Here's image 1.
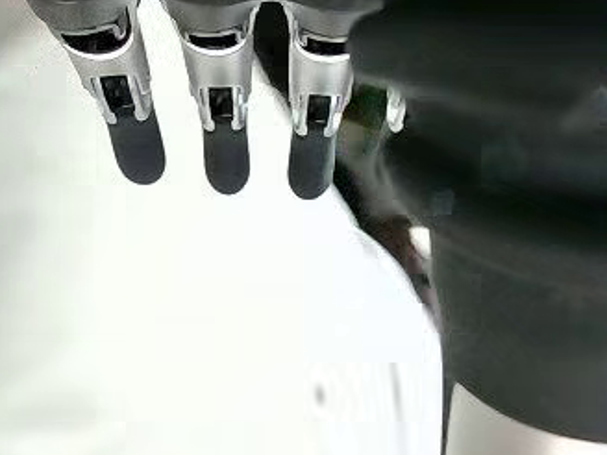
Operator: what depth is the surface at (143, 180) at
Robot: 18.5 centimetres
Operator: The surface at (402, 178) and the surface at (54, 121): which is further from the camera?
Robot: The surface at (54, 121)
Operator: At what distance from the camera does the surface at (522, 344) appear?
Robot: 6.5 centimetres
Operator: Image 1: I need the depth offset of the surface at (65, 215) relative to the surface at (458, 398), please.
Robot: 34.6 centimetres
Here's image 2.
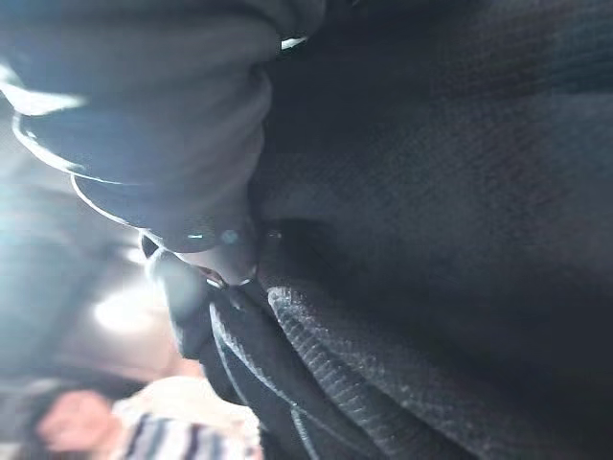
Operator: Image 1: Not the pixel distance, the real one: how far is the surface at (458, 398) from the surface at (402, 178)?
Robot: 3.0 centimetres
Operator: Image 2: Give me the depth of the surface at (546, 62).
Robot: 6.7 centimetres
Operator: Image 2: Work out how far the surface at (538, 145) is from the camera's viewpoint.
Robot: 7.2 centimetres
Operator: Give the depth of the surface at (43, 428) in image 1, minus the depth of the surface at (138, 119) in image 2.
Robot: 27.4 centimetres
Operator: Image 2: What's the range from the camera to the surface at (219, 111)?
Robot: 7.0 centimetres
